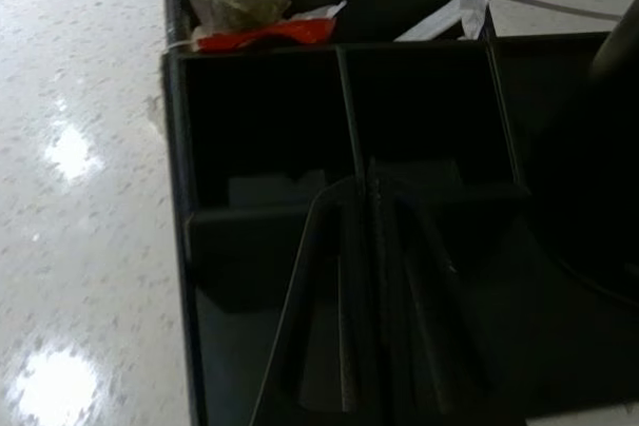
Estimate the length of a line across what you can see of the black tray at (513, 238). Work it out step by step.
Actual size ~ 18.5 cm
Edges: (482, 37), (541, 415)
Size in pixels = sqrt((541 - 482)**2 + (415 - 37)**2) = 383 px
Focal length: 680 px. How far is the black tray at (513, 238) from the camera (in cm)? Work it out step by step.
Depth = focal length * actual size / size in pixels = 680 * 18.5 / 383 = 32.8 cm
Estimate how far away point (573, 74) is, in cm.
43.6
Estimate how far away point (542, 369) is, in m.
0.34
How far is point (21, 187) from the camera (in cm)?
35.7
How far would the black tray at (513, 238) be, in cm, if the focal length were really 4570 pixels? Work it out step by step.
Depth = focal length * actual size / size in pixels = 4570 * 18.5 / 383 = 220.7 cm
